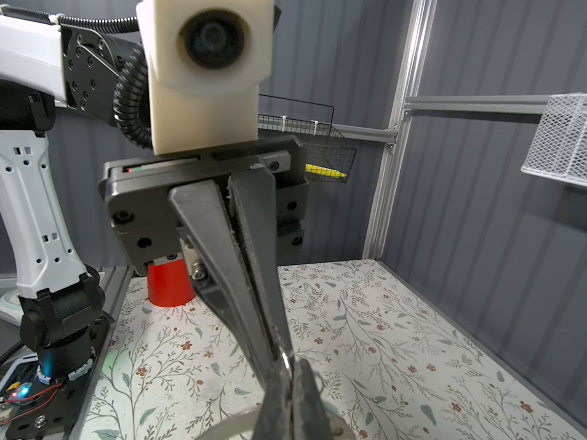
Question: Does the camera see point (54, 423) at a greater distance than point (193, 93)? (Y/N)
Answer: Y

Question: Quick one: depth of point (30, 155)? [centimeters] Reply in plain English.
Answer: Depth: 34.5 cm.

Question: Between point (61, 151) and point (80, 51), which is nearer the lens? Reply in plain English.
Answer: That's point (80, 51).

